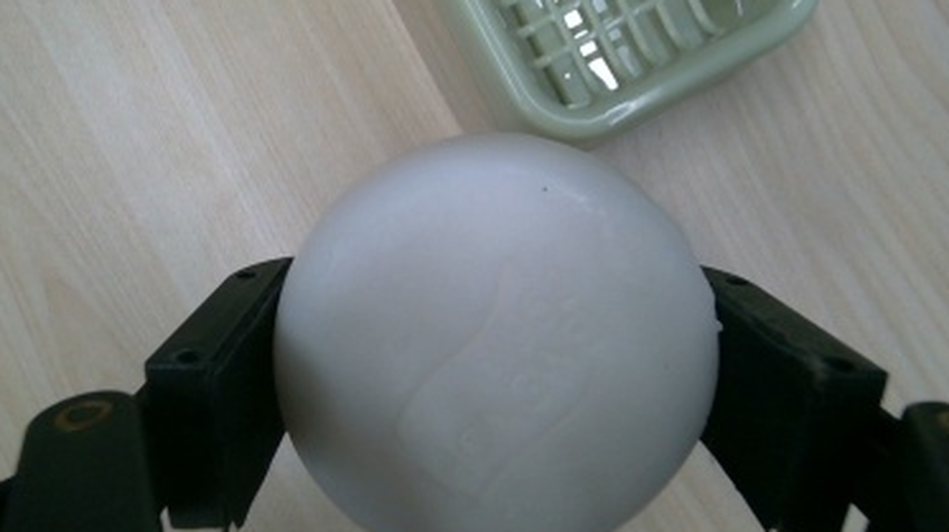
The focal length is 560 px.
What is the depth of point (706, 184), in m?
0.171
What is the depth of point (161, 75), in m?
0.178
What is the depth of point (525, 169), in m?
0.073
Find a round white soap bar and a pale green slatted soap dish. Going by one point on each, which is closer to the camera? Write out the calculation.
Round white soap bar: pixel (497, 337), depth ≈ 7.1 cm
Pale green slatted soap dish: pixel (601, 29), depth ≈ 15.7 cm
Depths: 7.1 < 15.7
Closer: round white soap bar
